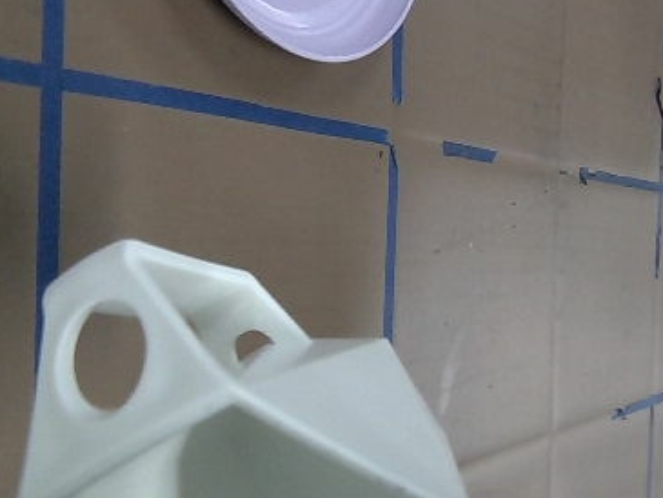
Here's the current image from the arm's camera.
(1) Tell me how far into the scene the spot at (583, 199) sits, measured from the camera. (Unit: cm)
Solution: Close to 76.5 cm.
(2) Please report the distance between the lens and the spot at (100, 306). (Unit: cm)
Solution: The spot at (100, 306) sits about 19.3 cm away.
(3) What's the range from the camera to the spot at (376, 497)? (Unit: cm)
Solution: 18.8 cm or so.
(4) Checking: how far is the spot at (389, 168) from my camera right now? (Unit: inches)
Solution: The camera is 21.4 in from the spot at (389, 168).
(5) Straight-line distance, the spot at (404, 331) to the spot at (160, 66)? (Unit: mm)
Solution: I get 247 mm.
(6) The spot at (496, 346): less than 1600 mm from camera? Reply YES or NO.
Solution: YES
